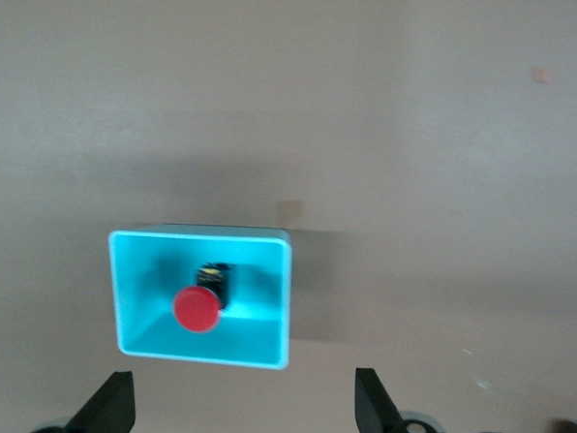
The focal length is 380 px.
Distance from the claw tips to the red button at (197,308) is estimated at 135 mm.
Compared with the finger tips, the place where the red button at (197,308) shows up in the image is higher.
